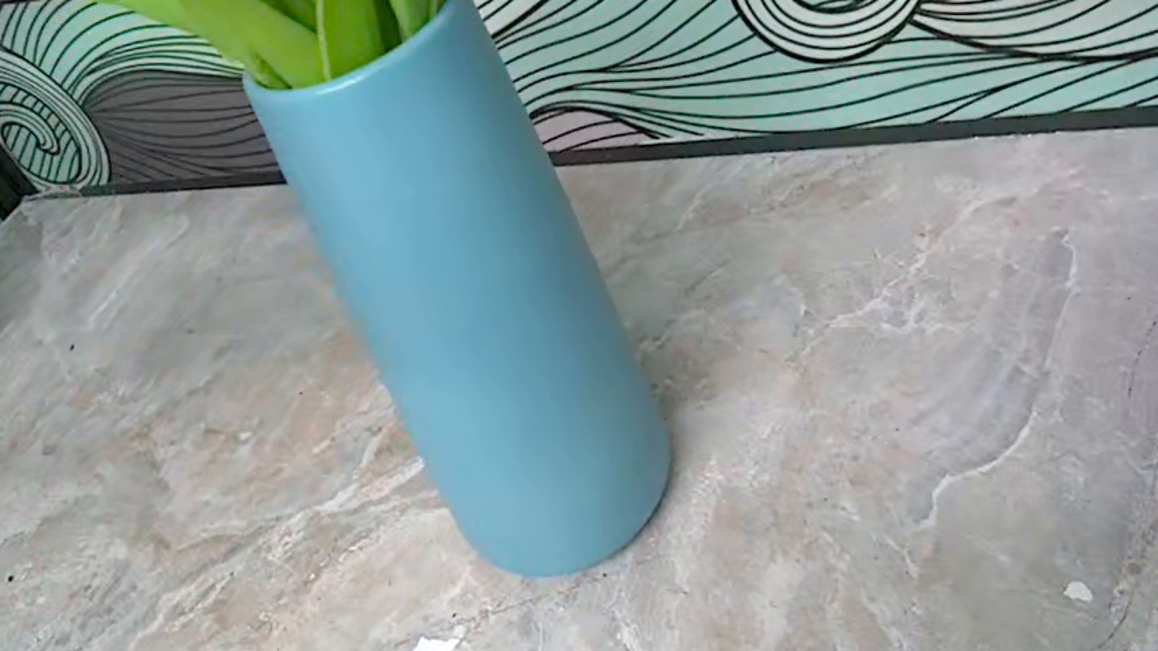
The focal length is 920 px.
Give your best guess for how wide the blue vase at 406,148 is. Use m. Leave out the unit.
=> 0.082
